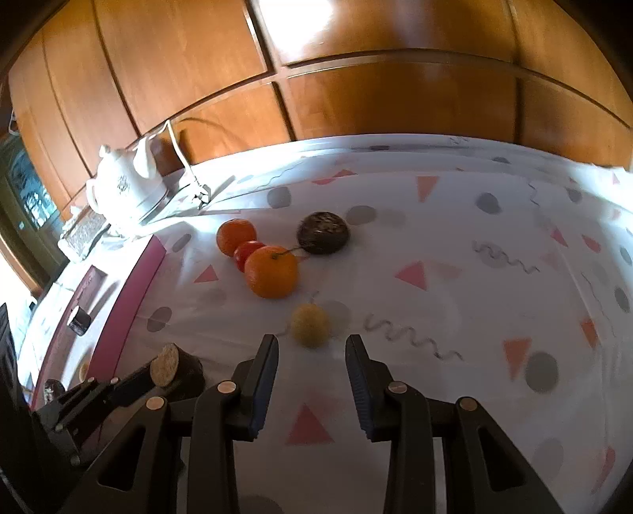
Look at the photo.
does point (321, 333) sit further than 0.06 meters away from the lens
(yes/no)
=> Yes
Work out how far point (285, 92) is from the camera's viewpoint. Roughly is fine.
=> 31 centimeters
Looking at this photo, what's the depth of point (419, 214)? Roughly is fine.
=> 21 centimeters
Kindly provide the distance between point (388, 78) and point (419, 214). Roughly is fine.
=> 23 centimeters
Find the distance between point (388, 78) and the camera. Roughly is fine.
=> 25 centimeters
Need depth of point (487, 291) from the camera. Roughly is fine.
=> 14 centimeters
